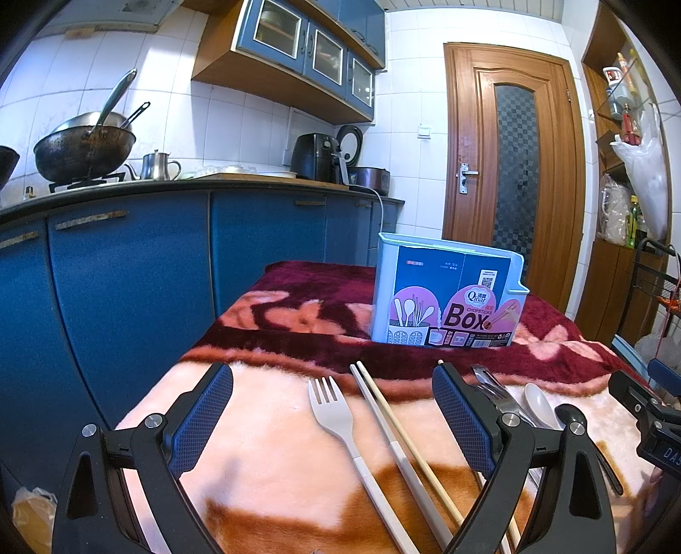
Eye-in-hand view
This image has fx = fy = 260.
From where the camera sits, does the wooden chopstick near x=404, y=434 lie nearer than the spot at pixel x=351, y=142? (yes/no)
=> yes
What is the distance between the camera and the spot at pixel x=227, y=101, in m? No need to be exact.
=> I'd say 0.91 m.
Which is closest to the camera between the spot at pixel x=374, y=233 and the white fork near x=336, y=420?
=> The white fork near x=336, y=420 is nearer the lens.
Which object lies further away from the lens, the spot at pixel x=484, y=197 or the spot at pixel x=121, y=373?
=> The spot at pixel x=484, y=197 is further.
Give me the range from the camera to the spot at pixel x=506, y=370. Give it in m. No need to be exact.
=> 0.22 m or so.
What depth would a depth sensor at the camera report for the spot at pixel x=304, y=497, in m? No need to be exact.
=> The camera is 0.11 m from the spot at pixel x=304, y=497.
